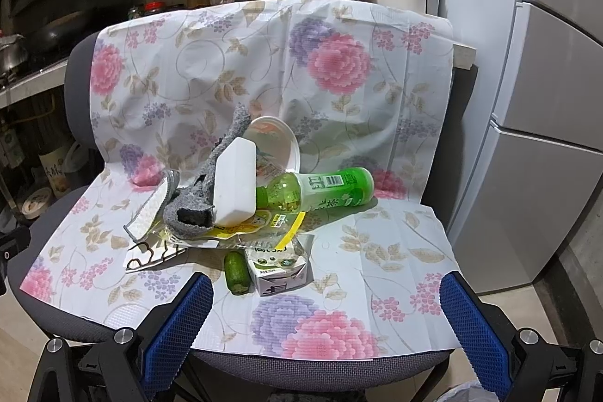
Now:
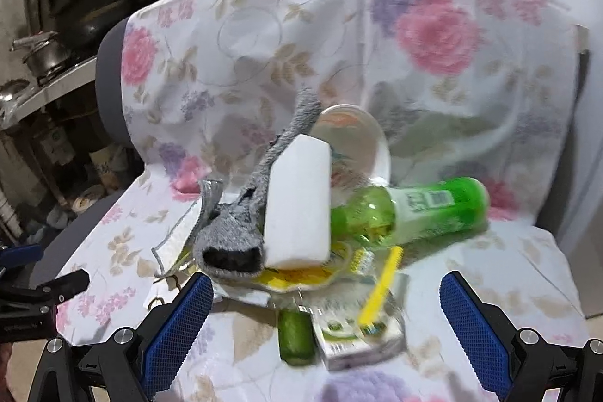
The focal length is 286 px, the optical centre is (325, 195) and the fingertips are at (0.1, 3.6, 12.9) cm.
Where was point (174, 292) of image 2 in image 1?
[146, 253]
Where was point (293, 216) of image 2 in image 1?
[233, 188]
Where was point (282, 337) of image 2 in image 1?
[228, 271]
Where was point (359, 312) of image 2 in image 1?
[276, 246]
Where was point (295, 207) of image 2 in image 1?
[234, 183]
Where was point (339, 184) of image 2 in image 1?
[262, 174]
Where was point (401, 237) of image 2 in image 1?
[304, 206]
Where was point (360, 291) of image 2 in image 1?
[277, 237]
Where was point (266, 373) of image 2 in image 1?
[218, 300]
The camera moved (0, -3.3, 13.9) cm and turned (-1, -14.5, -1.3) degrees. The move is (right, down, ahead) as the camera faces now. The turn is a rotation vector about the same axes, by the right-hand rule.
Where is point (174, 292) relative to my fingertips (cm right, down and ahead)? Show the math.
Match in image 1: (146, 253)
Lens distortion: too large to triangulate
Depth by eye ≈ 27.2 cm
Right of the camera ≈ -16.8 cm
Down from the camera ≈ 10.7 cm
Offset = (right, down, depth) - fingertips = (-16.8, 10.7, 27.2) - (0.1, 3.6, 12.9) = (-16.9, 7.1, 14.3) cm
Between the fingers? no
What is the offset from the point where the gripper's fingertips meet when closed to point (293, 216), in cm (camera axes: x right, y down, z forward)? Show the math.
Match in image 1: (233, 188)
Lens distortion: small
Corrected for the turn = (233, 188) rotated by (1, 14.5, 1.3) degrees = (309, 182)
Parallax in y = 182 - 216 = -34 px
Pixels from centre = 182 - 195 = -13 px
Depth = (focal length * move down - pixels from centre * move ahead) / parallax = (286 * (-3.3) - (-13) * 13.9) / (-34) = (-943.8 - (-180.7)) / (-34) = -763.1 / (-34) = 22.4 cm
Right of the camera = (x - centre x) * depth / focal length = (293 - 325) * 22.4 / 286 = -2.5 cm
Down from the camera = (y - centre y) * depth / focal length = (216 - 195) * 22.4 / 286 = 1.6 cm
Offset = (right, down, depth) - fingertips = (-2.5, 1.6, 22.4) - (0.1, 3.6, 12.9) = (-2.6, -2.0, 9.5) cm
Between the fingers? no
